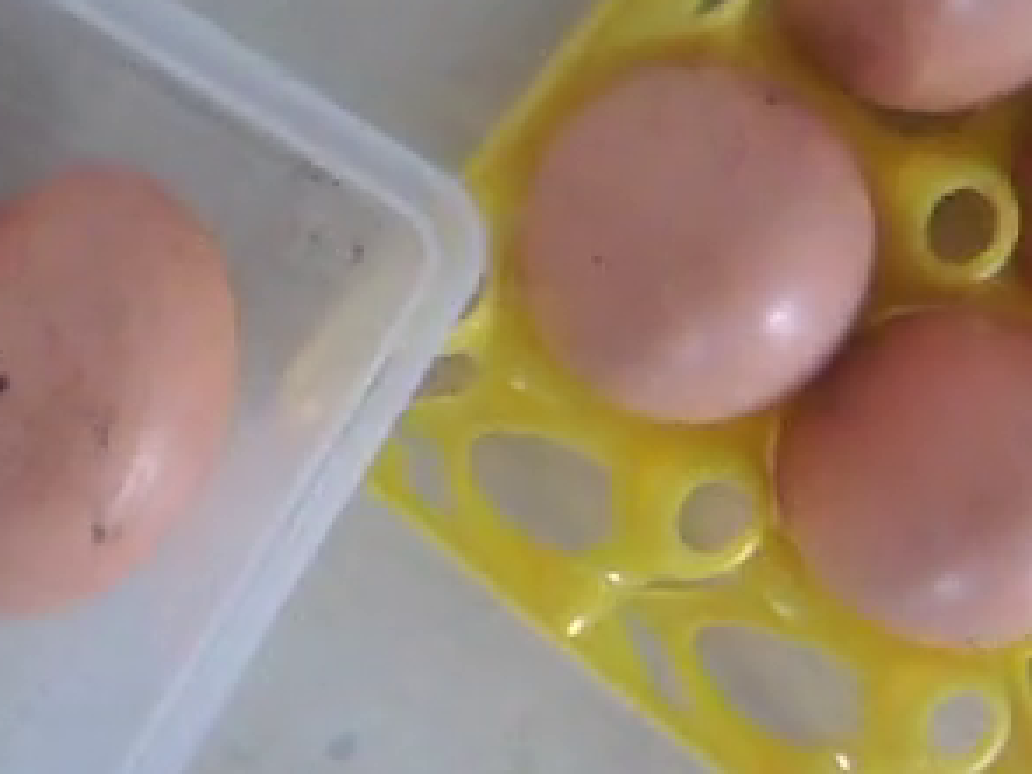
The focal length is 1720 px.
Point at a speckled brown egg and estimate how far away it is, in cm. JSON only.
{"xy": [697, 215], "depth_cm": 19.6}
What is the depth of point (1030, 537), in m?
0.208
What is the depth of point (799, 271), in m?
0.197
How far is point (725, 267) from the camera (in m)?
0.195
